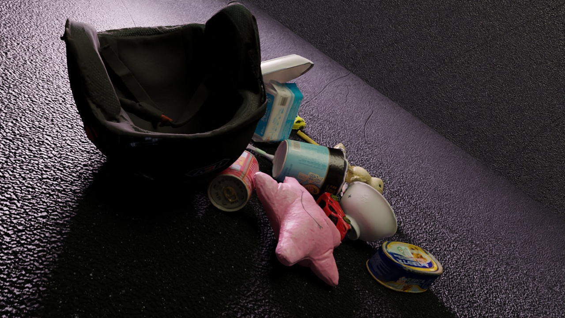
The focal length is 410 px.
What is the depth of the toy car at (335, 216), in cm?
69.9
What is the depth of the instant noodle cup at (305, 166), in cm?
77.5
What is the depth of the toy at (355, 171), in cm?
92.6
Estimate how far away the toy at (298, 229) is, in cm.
60.4
